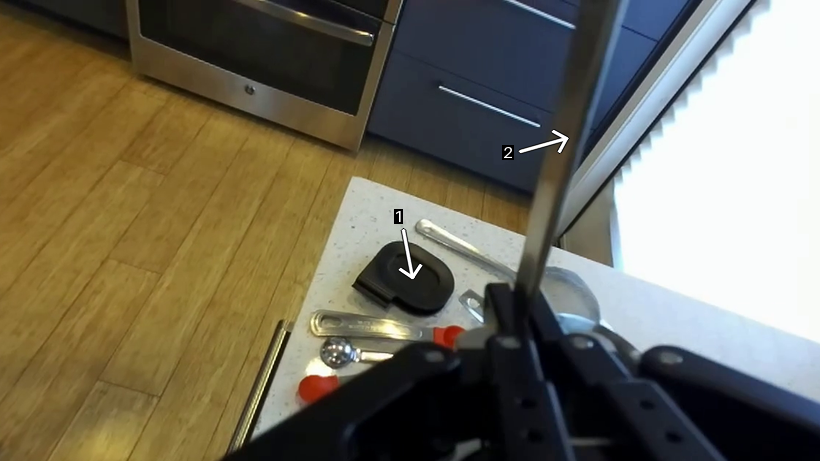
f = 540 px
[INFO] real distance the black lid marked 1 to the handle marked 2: 29 cm
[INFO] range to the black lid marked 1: 40 cm
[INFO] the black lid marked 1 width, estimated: 6 cm
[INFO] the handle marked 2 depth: 12 cm
